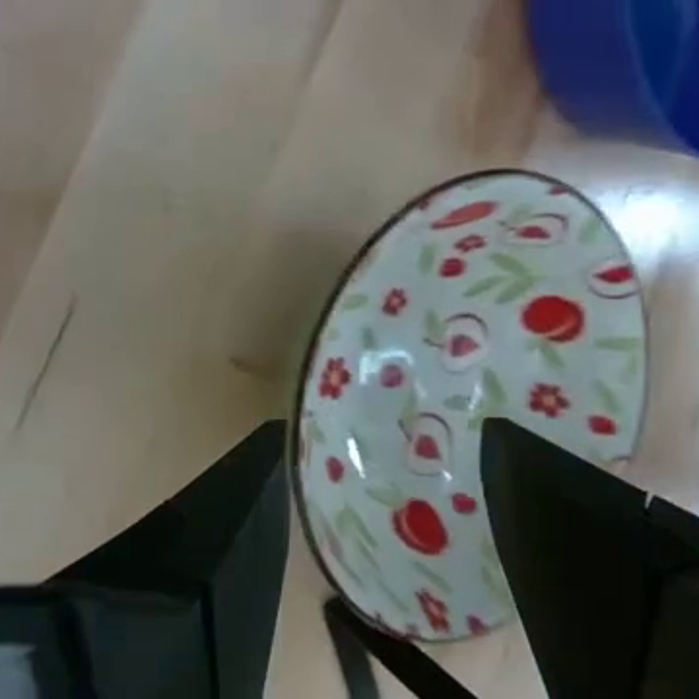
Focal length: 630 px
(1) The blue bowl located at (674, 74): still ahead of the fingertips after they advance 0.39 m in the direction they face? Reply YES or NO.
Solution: NO.
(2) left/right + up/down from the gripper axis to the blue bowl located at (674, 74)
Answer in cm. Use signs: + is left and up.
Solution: [-12.4, 7.0]
